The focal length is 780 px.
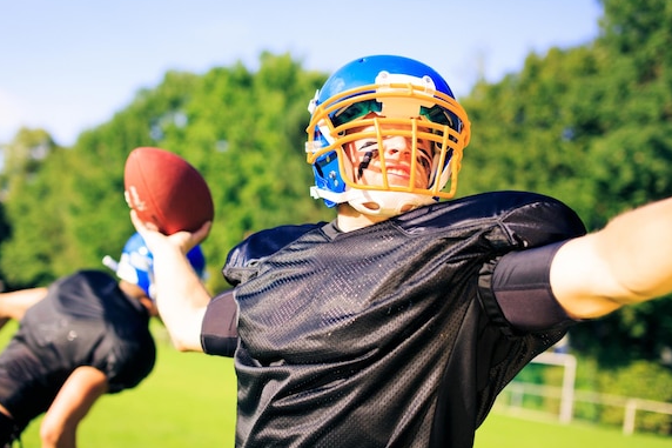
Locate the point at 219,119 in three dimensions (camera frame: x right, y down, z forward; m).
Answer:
(-6.56, -5.87, 43.90)

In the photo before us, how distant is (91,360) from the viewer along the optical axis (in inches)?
176

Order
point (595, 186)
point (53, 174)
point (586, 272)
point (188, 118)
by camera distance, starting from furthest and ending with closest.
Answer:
point (53, 174)
point (188, 118)
point (595, 186)
point (586, 272)

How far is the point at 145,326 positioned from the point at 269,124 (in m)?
38.7

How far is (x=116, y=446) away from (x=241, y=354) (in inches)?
302

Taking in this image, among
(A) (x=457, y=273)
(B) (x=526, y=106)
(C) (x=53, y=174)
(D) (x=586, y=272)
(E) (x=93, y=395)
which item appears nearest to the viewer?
(D) (x=586, y=272)

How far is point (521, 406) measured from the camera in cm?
2197

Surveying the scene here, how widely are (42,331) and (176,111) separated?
48.5m

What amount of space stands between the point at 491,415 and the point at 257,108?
1127 inches

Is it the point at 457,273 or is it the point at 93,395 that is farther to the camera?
the point at 93,395

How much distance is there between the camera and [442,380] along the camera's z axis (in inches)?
70.3

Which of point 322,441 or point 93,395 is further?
point 93,395

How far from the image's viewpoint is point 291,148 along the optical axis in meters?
38.9

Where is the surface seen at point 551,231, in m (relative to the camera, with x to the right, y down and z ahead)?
(0.47, 0.02, 1.71)

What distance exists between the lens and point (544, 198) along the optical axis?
177cm

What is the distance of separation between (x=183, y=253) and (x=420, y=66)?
43.5 inches

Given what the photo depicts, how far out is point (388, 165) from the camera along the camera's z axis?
6.84 feet

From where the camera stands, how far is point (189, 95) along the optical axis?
51253 millimetres

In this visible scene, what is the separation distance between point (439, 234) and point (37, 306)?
11.3 feet

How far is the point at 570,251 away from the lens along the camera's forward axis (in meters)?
1.52

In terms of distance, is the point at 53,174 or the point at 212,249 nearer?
the point at 212,249

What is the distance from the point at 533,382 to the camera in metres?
22.3

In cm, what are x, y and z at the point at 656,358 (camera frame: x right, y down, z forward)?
(977, 409, 2399)
